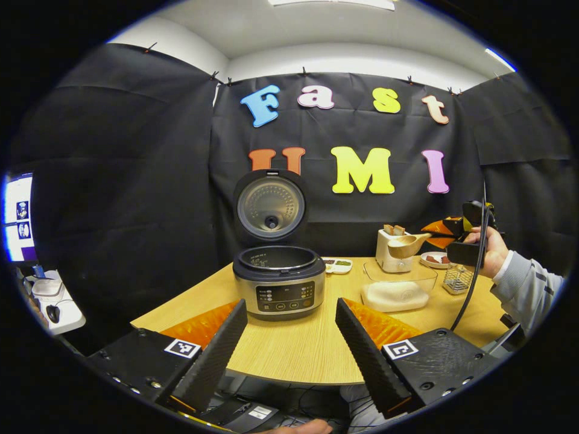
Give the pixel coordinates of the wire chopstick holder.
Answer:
(456, 278)

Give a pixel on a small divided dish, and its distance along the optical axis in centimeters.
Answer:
[338,264], 77.5 centimeters

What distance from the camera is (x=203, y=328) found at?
93 mm

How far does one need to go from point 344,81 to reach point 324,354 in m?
1.488

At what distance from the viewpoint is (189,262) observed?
3.001ft

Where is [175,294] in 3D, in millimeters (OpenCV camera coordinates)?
(-611, 458, 808)

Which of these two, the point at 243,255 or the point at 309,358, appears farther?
the point at 243,255

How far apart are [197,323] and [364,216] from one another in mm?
962

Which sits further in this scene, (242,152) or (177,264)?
(242,152)

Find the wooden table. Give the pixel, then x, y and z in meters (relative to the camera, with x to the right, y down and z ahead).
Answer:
(300, 355), at (0.016, 0.287, 0.262)

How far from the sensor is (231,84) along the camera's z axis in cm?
102.0

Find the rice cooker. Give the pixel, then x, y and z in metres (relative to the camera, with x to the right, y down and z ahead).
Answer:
[279,288], at (-0.021, 0.163, 0.364)

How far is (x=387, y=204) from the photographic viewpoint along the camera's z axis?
0.917 metres

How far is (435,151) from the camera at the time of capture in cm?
80.8

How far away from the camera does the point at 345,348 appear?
27.4 cm

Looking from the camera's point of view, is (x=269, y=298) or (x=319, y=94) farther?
(x=319, y=94)

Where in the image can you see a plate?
(433, 259)

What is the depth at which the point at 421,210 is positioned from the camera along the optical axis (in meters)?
0.854

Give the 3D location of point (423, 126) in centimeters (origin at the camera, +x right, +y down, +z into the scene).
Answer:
(78.4, -62.0, 81.7)

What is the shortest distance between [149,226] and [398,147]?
1.366m

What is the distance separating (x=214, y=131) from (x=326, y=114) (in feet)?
2.266

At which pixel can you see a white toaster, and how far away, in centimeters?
(383, 240), 70.6 centimeters

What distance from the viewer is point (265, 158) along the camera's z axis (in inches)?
40.00
